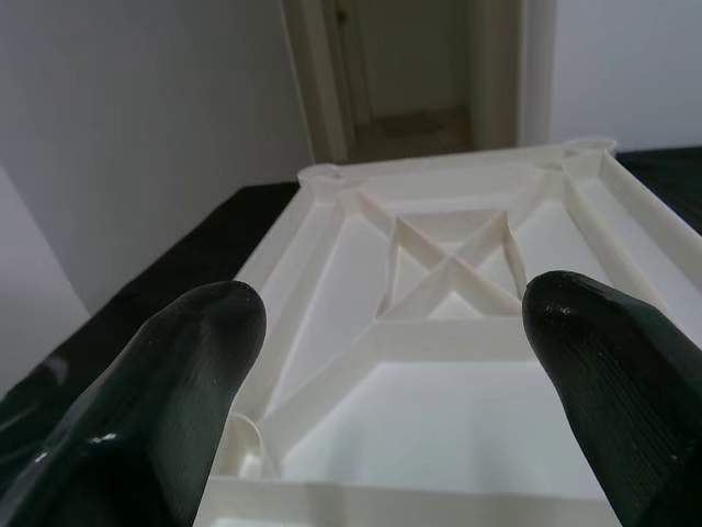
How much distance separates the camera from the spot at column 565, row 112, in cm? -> ~50.9 centimeters
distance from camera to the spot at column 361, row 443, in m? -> ~0.217 meters
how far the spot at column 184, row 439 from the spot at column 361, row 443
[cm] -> ~16.6 centimeters
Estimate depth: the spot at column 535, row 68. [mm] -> ~548 millimeters
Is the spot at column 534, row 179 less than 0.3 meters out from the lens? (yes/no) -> no
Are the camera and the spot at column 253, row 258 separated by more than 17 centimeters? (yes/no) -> yes
